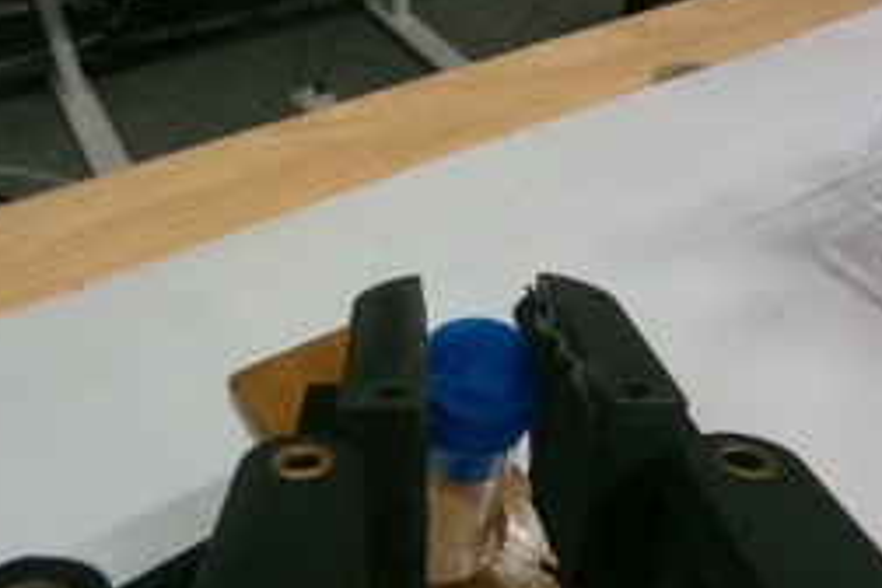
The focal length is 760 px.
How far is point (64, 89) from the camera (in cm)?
151.6
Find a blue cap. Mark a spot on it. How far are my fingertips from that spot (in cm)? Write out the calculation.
Where the fingertips would meet: pixel (470, 370), depth ≈ 11.4 cm
Blue cap: pixel (481, 390), depth ≈ 8.7 cm
Ahead = object depth − fingertip depth = 8.7 − 11.4 = -2.7 cm
Right of the fingertips ≈ -0.1 cm
Down from the fingertips ≈ 0.1 cm
Distance = √(ahead² + right² + down²) = √((-2.7)² + (-0.1)² + 0.1²) = 2.7 cm
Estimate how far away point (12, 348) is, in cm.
26.3
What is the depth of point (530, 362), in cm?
8.8
